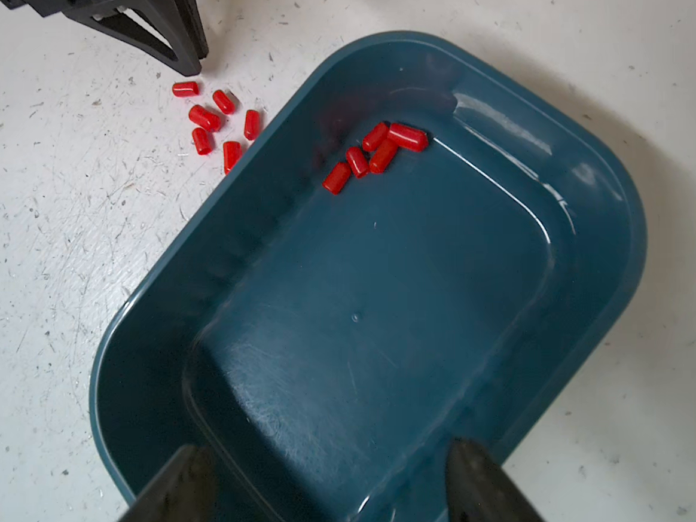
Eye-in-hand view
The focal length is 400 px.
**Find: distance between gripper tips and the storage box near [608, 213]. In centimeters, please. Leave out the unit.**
16.6

